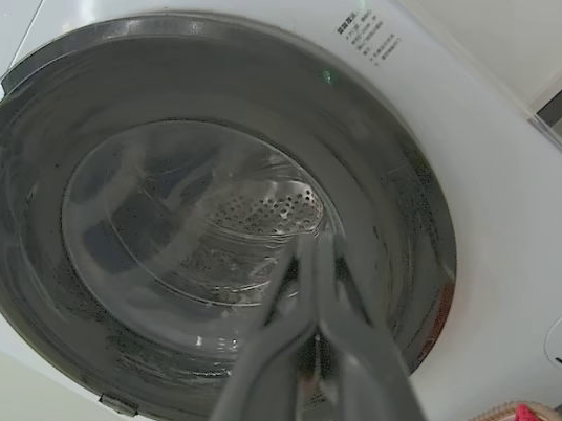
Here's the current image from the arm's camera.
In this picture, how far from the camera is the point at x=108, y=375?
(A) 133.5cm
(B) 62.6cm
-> (B)
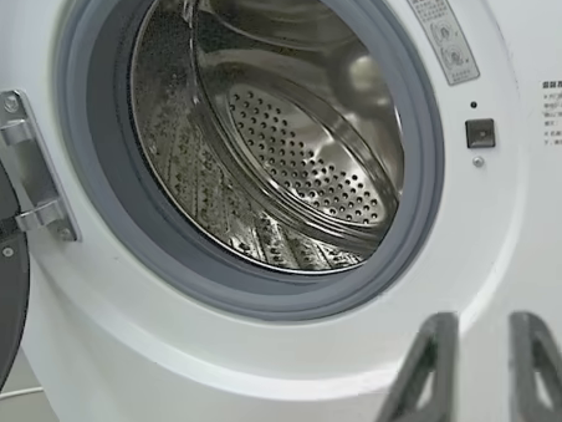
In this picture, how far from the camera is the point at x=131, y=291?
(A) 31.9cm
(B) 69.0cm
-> (B)
